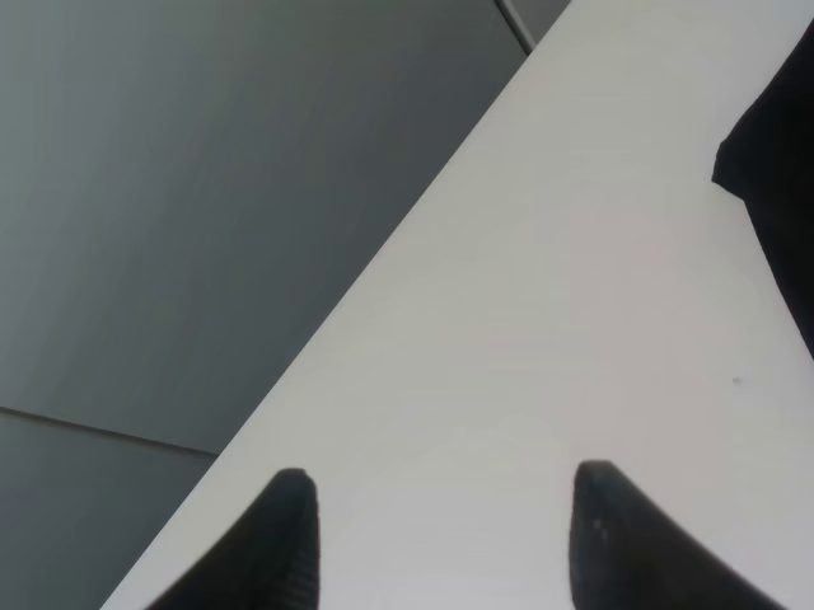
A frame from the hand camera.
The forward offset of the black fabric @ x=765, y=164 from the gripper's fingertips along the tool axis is twenty centimetres.
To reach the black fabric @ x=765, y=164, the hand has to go right.
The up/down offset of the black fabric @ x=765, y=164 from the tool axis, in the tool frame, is one centimetre up.
